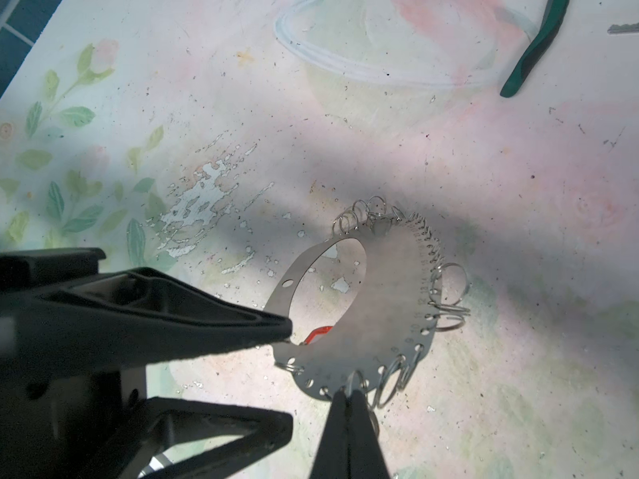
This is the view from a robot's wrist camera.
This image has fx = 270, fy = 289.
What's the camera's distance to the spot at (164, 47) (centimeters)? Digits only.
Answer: 35.7
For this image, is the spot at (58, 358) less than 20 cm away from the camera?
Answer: yes
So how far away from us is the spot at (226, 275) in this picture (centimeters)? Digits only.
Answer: 29.0
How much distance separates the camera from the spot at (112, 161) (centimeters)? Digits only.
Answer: 34.8
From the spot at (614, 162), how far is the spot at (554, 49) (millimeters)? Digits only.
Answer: 115
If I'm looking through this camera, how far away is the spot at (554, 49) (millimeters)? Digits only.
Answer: 245
